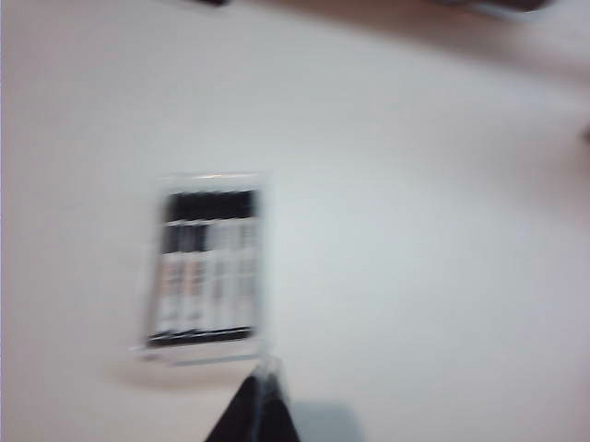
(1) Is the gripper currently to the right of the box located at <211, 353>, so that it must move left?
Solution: yep
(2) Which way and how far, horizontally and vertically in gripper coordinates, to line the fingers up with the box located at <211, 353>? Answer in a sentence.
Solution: The alignment correction needed for the box located at <211, 353> in the end effector's frame is 68 millimetres left and 195 millimetres down.
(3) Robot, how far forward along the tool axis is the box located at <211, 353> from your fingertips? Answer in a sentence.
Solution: The approach depth from the fingertips to the box located at <211, 353> is about 176 millimetres.
